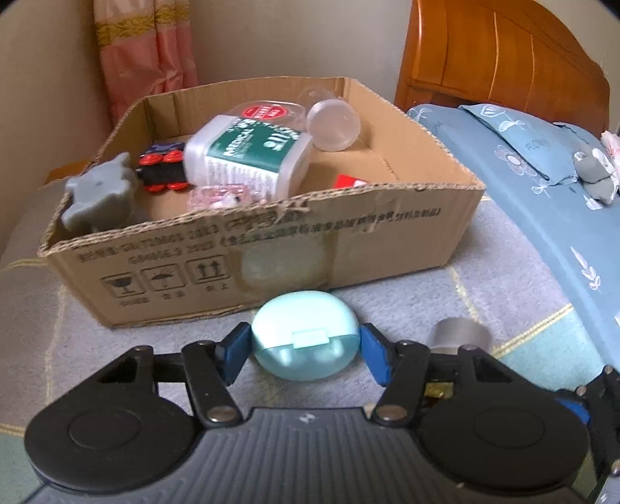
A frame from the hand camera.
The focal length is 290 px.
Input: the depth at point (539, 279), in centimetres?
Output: Maybe 20.8 cm.
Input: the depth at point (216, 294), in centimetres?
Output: Maybe 15.5 cm.
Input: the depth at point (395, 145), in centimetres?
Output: Maybe 24.0 cm.
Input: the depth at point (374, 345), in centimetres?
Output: Maybe 12.2 cm.
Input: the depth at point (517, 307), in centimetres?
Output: Maybe 18.7 cm.
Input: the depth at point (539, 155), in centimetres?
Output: Maybe 59.9 cm.
